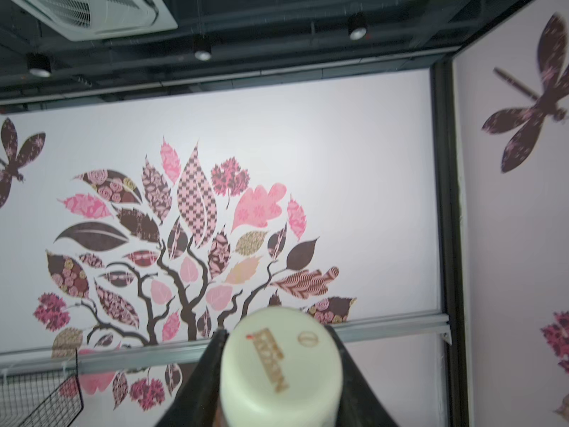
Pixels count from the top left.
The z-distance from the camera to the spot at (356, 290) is 57 centimeters.
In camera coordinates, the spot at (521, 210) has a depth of 40 centimeters.
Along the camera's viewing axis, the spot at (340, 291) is 57 centimeters out.
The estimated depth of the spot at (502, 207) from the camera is 43 centimeters.
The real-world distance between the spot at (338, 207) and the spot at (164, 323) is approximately 48 centimeters.
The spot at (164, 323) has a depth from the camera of 56 centimeters.
